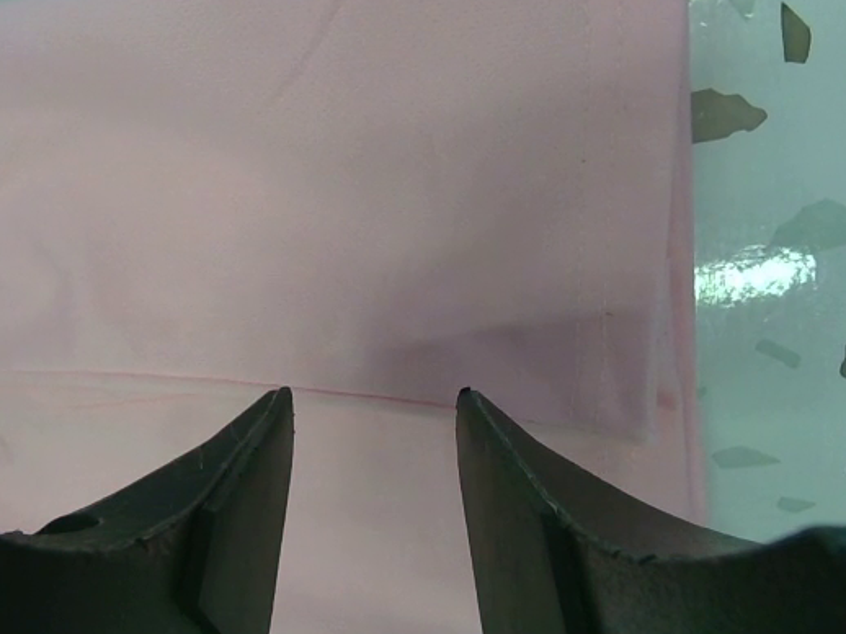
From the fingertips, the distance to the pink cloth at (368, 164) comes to 0.065 metres.
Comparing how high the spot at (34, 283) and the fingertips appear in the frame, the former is higher.
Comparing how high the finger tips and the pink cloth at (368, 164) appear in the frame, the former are lower.
